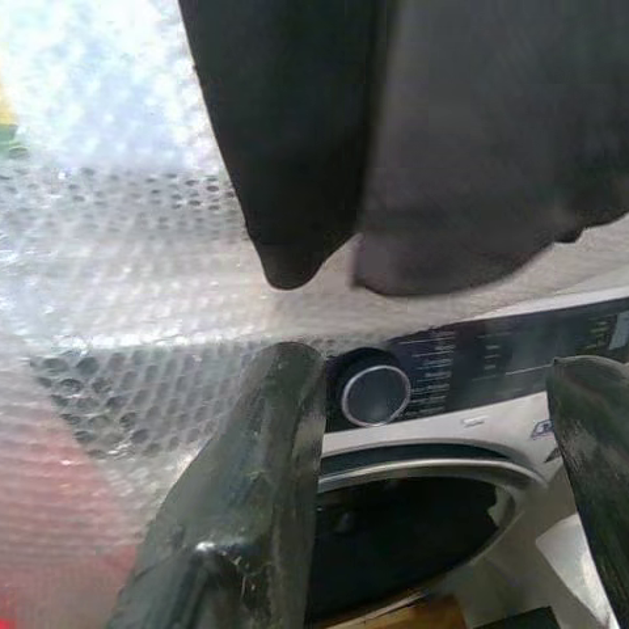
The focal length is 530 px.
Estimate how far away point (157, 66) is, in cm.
16.3
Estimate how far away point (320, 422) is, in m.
0.094
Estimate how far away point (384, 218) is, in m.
0.189
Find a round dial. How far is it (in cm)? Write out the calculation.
Pixel: (374, 387)
Endpoints: (342, 410), (401, 371)
Apparent span = sqrt((401 - 342)^2 + (410 - 371)^2) = 71 px
Actual span: about 4.7 cm
Depth = focal length * actual span / apparent span = 530 * 4.7 / 71 = 35.1 cm
